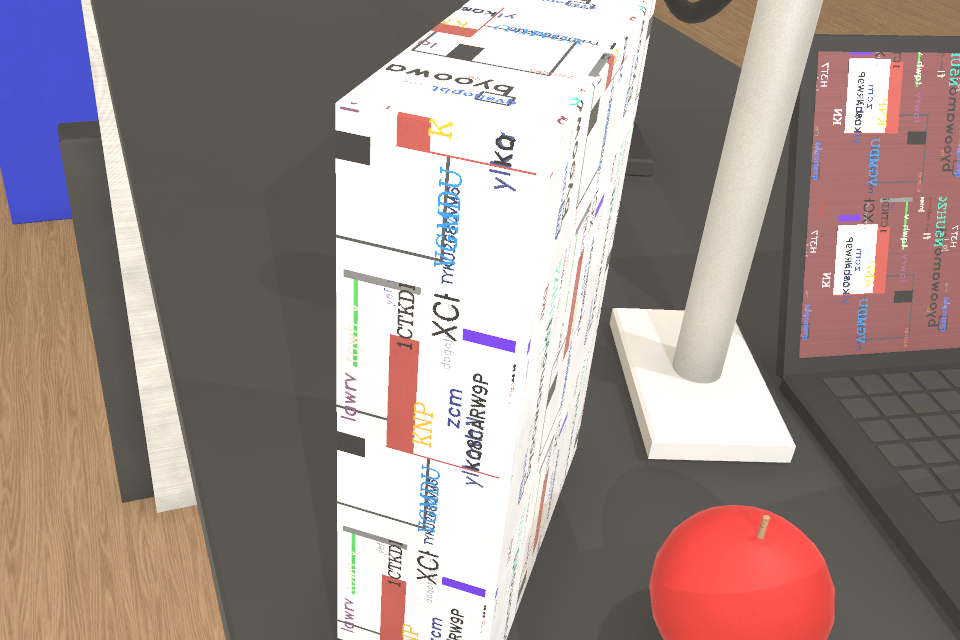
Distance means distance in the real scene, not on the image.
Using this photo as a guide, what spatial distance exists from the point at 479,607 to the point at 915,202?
1.182 ft

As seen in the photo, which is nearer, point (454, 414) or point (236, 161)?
point (454, 414)

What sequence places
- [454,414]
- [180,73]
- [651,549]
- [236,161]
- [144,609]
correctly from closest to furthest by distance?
[454,414], [651,549], [236,161], [180,73], [144,609]

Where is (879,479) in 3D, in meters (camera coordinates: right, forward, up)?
(0.197, 0.475, -0.079)

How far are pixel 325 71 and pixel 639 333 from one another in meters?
0.501

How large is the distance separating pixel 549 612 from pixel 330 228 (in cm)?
34.8

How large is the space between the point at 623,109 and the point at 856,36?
231 mm

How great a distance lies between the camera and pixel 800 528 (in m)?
0.459

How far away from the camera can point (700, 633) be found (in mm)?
353

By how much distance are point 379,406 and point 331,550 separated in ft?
0.493

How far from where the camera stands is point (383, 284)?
274 millimetres

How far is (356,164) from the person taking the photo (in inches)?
10.10

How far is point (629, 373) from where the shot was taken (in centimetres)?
53.6

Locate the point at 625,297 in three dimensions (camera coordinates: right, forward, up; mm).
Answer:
(94, 622, 15)

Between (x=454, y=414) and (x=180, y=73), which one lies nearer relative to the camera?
(x=454, y=414)

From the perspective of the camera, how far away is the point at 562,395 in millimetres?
379

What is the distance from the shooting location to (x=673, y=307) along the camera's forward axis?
24.28 inches

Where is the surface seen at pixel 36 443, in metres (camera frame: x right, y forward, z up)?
(-0.791, 1.715, -0.220)

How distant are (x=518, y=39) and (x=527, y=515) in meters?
0.172

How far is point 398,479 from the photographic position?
0.313m

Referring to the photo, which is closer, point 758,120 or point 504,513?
point 504,513

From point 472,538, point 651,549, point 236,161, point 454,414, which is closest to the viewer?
point 454,414

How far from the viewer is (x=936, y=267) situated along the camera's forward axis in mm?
551
